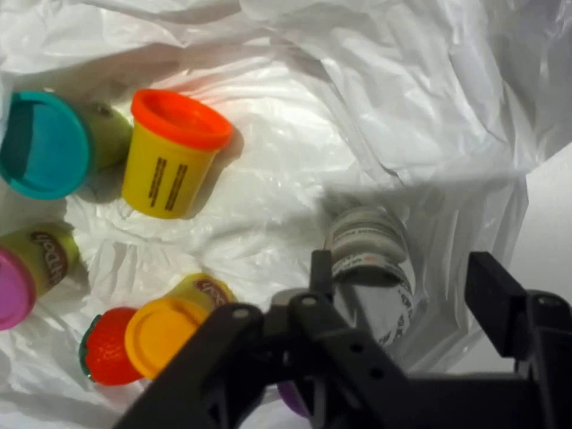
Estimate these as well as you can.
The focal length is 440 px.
From the viewpoint of this photo, the spot at pixel (208, 132) is 0.229 m away.
Seen from the camera, of the spot at pixel (233, 253) and the spot at pixel (194, 363) the further one is the spot at pixel (233, 253).
Looking at the spot at pixel (169, 384) and the spot at pixel (100, 258), what sits nearer the lens is the spot at pixel (169, 384).
